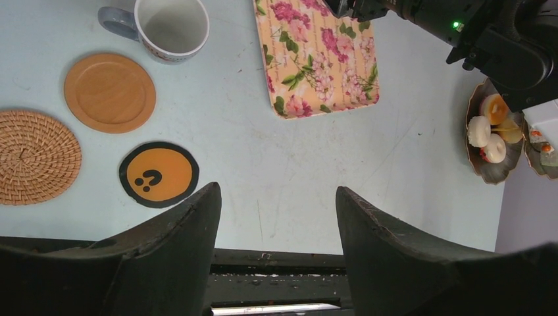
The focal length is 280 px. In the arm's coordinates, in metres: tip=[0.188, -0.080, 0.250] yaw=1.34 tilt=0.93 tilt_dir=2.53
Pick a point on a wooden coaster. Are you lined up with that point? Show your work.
Wooden coaster: at (109, 88)
Going straight down, the gripper lands at: (194, 165)
Gap right in the picture ≈ -0.094 m
Gap up in the picture ≈ 0.090 m
Picture right, in the arm's axes = (cos(yaw), sin(yaw)) = (cos(1.34), sin(1.34)) = (0.229, 0.973)
Picture up, in the arm's axes = (-sin(yaw), cos(yaw)) = (-0.973, 0.229)
Move = gap right × picture right + gap up × picture up = -0.094 × (0.229, 0.973) + 0.090 × (-0.973, 0.229) = (-0.109, -0.071) m
Target = tip + move = (0.188, -0.080) + (-0.109, -0.071) = (0.079, -0.151) m
Distance to move = √((-0.109)² + (-0.071)²) = 0.130 m
Lined up (within 0.02 m)? 0.130 ≥ 0.02, so no
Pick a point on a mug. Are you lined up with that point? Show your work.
Mug: at (167, 23)
Going straight down, the gripper lands at: (194, 165)
Gap right in the picture ≈ -0.033 m
Gap up in the picture ≈ 0.167 m
Picture right, in the arm's axes = (cos(yaw), sin(yaw)) = (cos(1.34), sin(1.34)) = (0.229, 0.973)
Picture up, in the arm's axes = (-sin(yaw), cos(yaw)) = (-0.973, 0.229)
Move = gap right × picture right + gap up × picture up = -0.033 × (0.229, 0.973) + 0.167 × (-0.973, 0.229) = (-0.170, 0.006) m
Target = tip + move = (0.188, -0.080) + (-0.170, 0.006) = (0.018, -0.074) m
Distance to move = √((-0.170)² + 0.006²) = 0.170 m
Lined up (within 0.02 m)? 0.170 ≥ 0.02, so no
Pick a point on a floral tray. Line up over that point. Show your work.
Floral tray: at (318, 52)
Going straight down, the gripper lands at: (194, 165)
Gap right in the picture ≈ 0.191 m
Gap up in the picture ≈ 0.173 m
Picture right, in the arm's axes = (cos(yaw), sin(yaw)) = (cos(1.34), sin(1.34)) = (0.229, 0.973)
Picture up, in the arm's axes = (-sin(yaw), cos(yaw)) = (-0.973, 0.229)
Move = gap right × picture right + gap up × picture up = 0.191 × (0.229, 0.973) + 0.173 × (-0.973, 0.229) = (-0.125, 0.225) m
Target = tip + move = (0.188, -0.080) + (-0.125, 0.225) = (0.063, 0.145) m
Distance to move = √((-0.125)² + 0.225²) = 0.257 m
Lined up before the move (within 0.02 m)? 0.257 ≥ 0.02, so no
